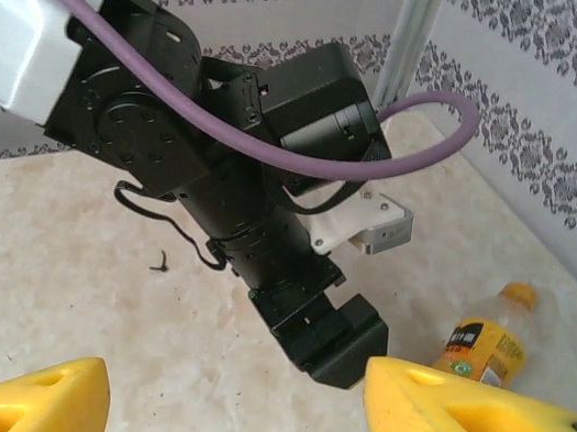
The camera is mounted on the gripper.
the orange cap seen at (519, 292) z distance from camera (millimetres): 432
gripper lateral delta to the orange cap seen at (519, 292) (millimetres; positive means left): -287
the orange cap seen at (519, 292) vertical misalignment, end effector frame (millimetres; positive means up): -186
